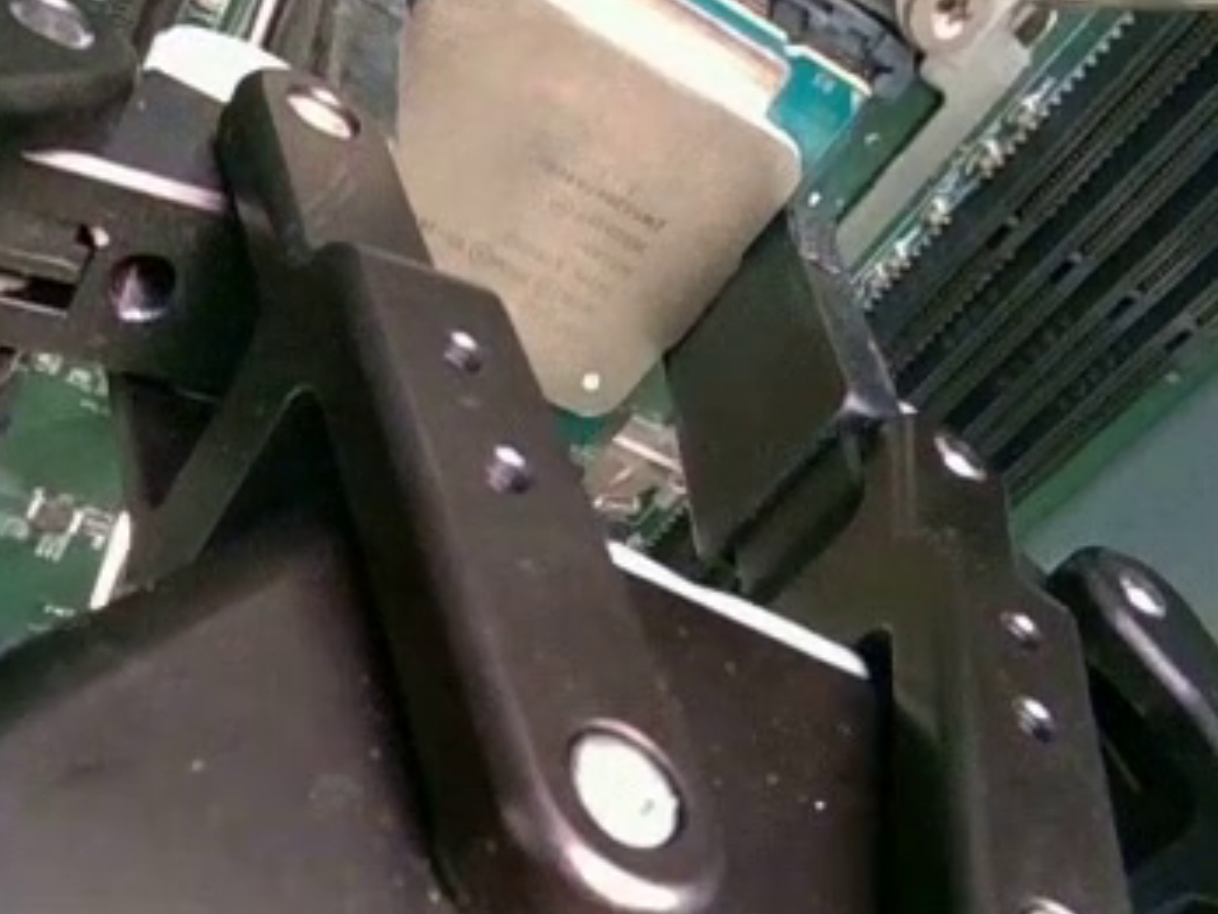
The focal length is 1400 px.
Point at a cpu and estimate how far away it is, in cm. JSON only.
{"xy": [610, 131], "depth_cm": 12.9}
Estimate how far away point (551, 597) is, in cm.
6.9
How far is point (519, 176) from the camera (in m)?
0.132
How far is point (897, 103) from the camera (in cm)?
15.0
